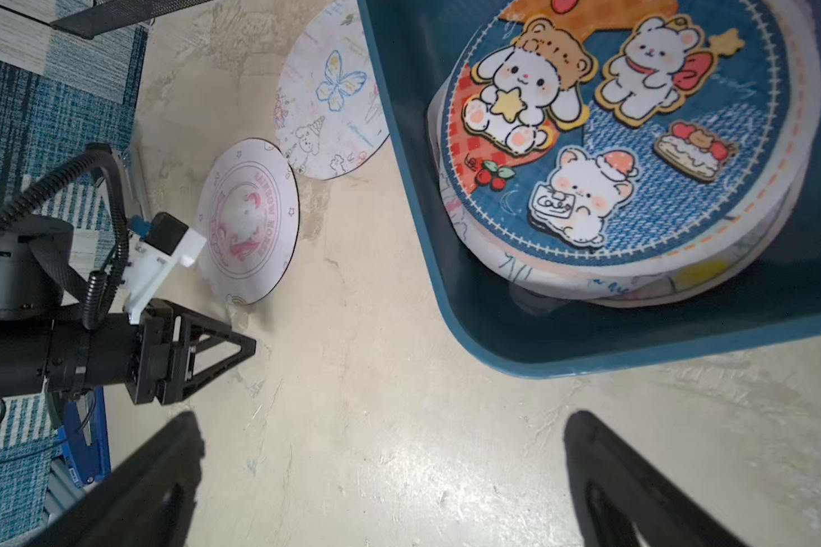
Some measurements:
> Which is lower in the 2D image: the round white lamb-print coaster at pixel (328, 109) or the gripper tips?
In the 2D image, the gripper tips appear lower than the round white lamb-print coaster at pixel (328, 109).
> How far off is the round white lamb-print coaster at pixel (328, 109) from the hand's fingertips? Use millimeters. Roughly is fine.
The round white lamb-print coaster at pixel (328, 109) is 345 millimeters away.
